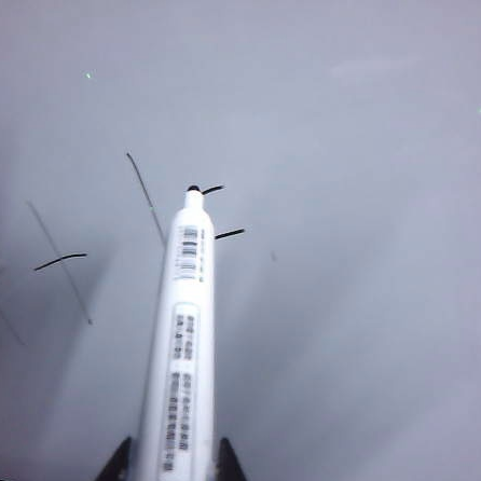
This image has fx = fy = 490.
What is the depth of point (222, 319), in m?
0.331
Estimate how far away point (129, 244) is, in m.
0.330
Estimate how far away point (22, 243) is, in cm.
37.6
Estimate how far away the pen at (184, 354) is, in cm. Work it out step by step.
Physical span ≈ 1.4 cm
Edges: (152, 350), (214, 358)
Span in pixels = sqrt((214 - 152)^2 + (358 - 350)^2) = 63 px
Distance from the camera = focal length * physical span / span in pixels = 490 * 1.4 / 63 = 10.9 cm
